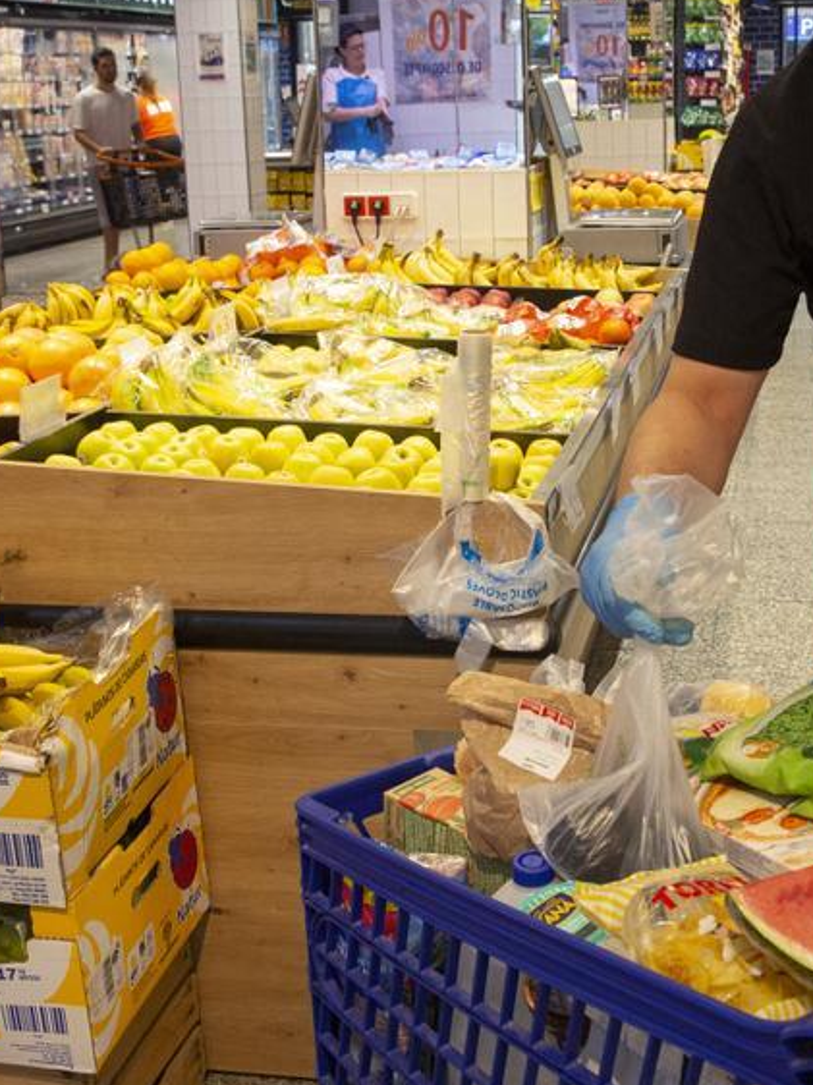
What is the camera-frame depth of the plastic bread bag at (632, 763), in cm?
114.6
